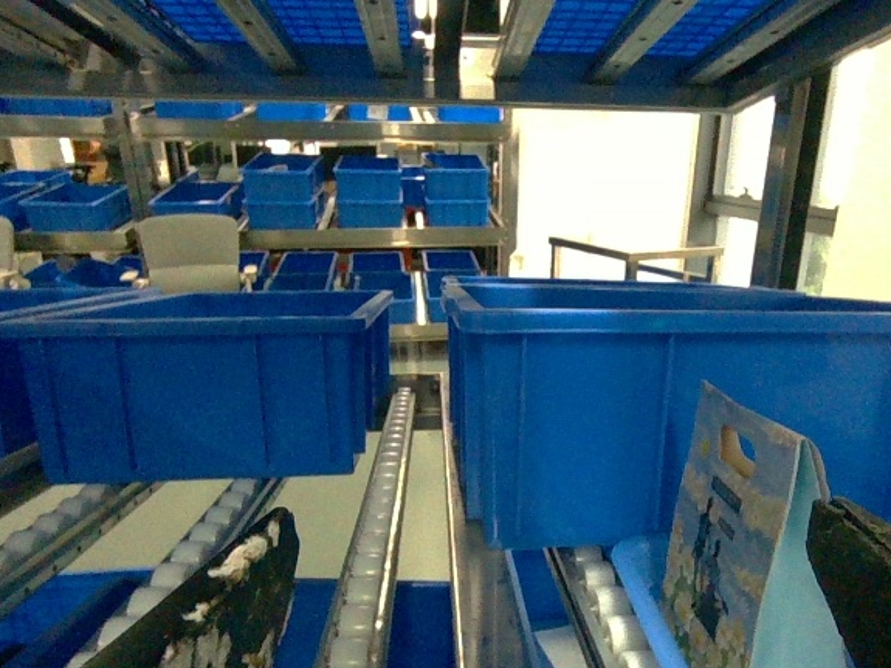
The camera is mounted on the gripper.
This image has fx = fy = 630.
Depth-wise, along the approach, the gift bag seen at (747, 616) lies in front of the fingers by 4.5 inches.
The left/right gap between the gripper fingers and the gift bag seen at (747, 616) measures 4.0 inches to the right.
